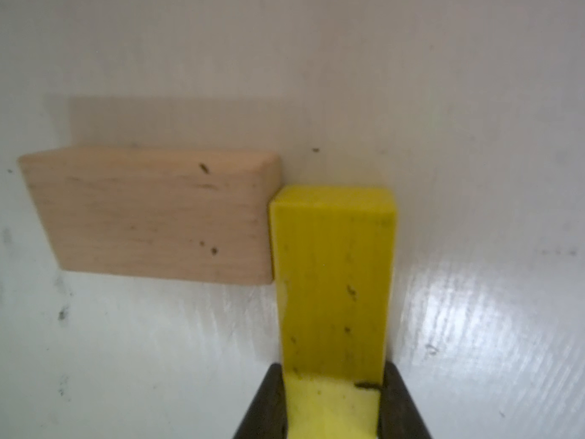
lateral offset of the pale wood block at (151, 216) from the gripper fingers? [mm] A rough figure will do. left by 42
In the wrist-mounted camera's picture, how far above or below the tool's aim does the yellow block at (334, 281) appear? [mm] A rough figure will do. up by 46
In the robot's wrist image, does the tool tip move up or down to aim at the pale wood block at (151, 216)? up
